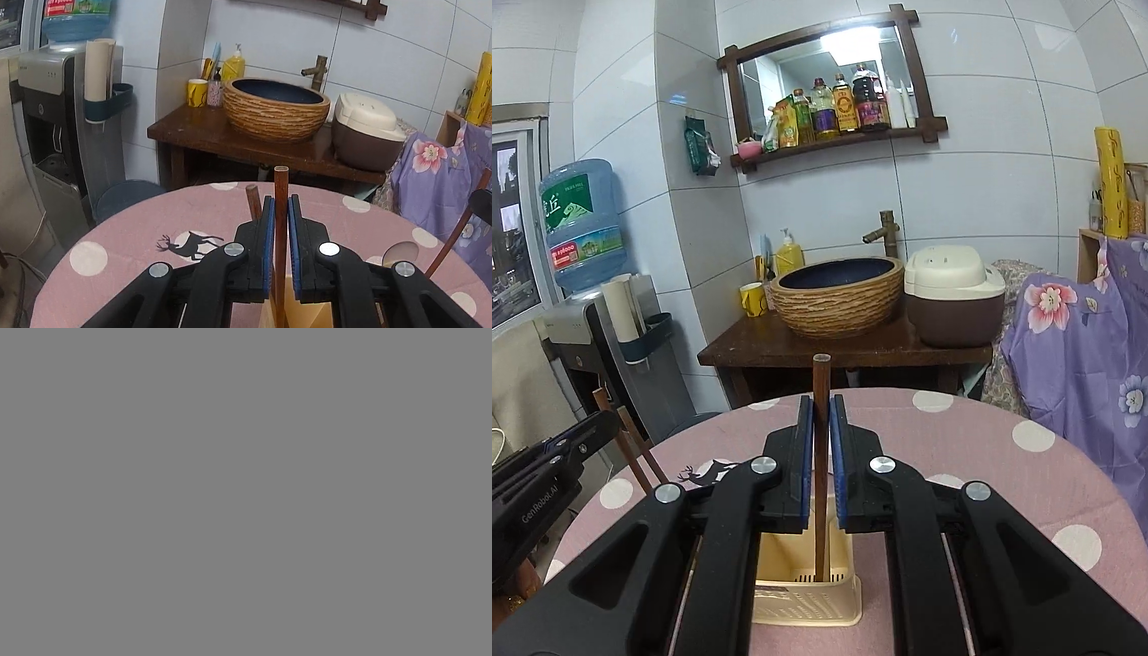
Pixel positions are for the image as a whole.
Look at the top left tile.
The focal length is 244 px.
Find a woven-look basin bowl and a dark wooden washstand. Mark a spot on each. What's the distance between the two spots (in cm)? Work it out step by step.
Woven-look basin bowl: at (276, 107), depth ~ 69.4 cm
Dark wooden washstand: at (241, 147), depth ~ 71.5 cm
Difference across the image ~ 15.4 cm
Depth difference = 71.5 - 69.4 = 2.1 cm
Total distance = sqrt(difference across the image**2 + depth difference**2) = sqrt(15.4**2 + 2.1**2) = 15.5 cm
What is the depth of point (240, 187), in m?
0.526
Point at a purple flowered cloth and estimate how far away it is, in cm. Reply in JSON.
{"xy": [476, 173], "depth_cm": 76.8}
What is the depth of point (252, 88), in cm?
95.4
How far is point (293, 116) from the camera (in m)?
0.714
